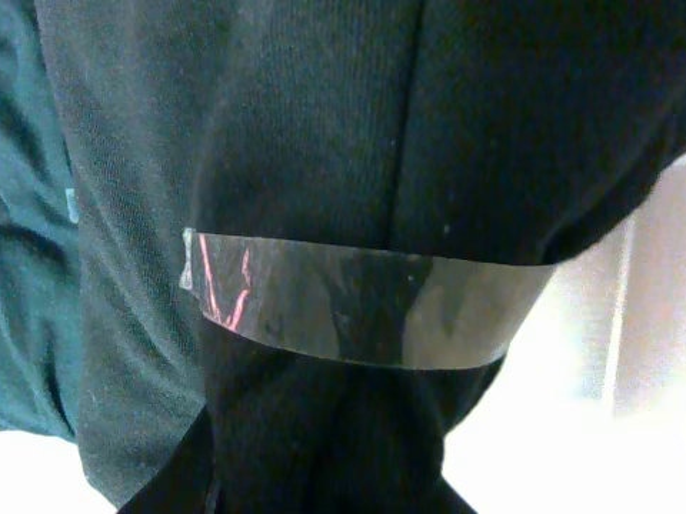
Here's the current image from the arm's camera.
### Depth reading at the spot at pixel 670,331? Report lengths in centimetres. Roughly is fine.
about 19cm

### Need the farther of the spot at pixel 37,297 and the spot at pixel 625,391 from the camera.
the spot at pixel 625,391

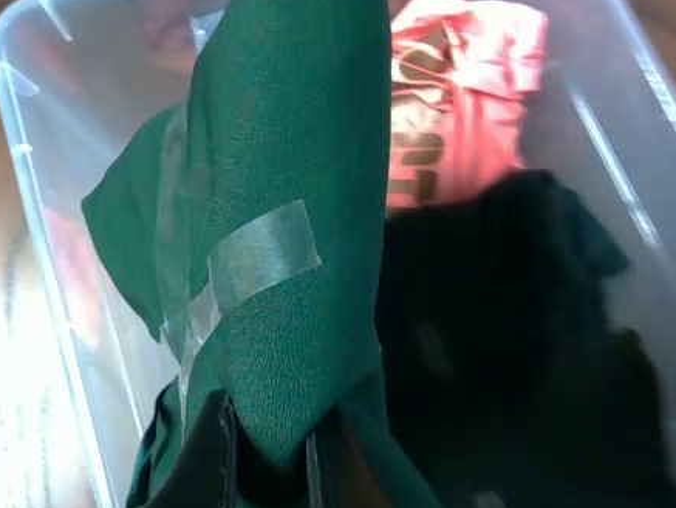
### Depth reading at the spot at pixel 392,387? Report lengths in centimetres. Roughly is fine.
about 28cm

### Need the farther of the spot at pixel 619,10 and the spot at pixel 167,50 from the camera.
the spot at pixel 167,50

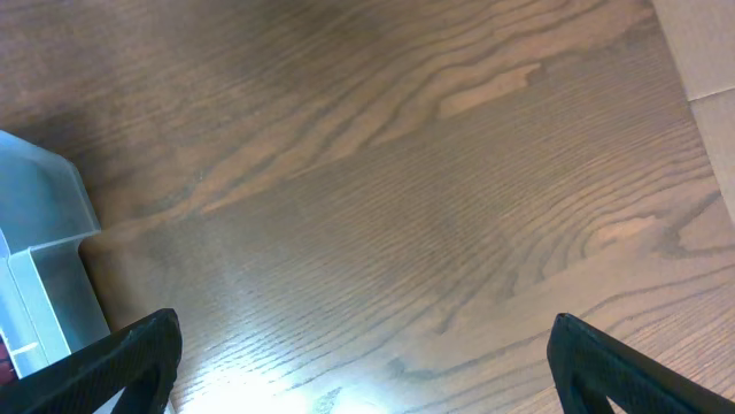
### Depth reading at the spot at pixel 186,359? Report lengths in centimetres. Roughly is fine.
about 30cm

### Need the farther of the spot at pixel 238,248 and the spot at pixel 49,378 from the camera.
the spot at pixel 238,248

